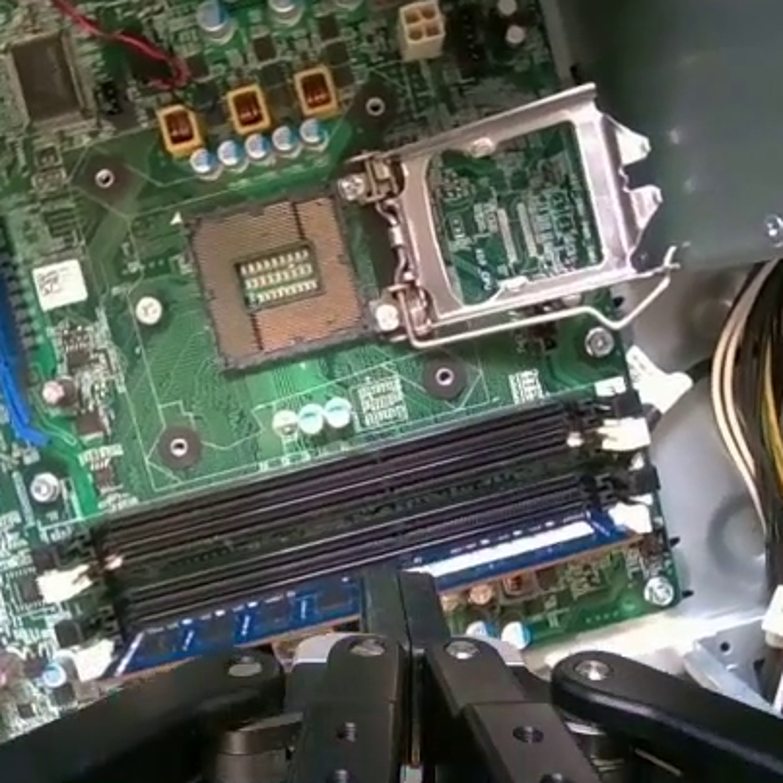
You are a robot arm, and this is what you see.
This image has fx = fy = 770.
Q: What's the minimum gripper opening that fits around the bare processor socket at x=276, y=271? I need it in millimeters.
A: Around 40 mm across.
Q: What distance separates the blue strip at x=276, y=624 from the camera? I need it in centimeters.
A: The depth is 19.3 cm.
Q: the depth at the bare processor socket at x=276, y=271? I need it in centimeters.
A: Around 20.8 cm.
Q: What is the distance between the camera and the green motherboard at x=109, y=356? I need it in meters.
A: 0.210 m from the camera.
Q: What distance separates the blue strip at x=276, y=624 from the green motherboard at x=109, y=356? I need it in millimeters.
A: Close to 84 mm.
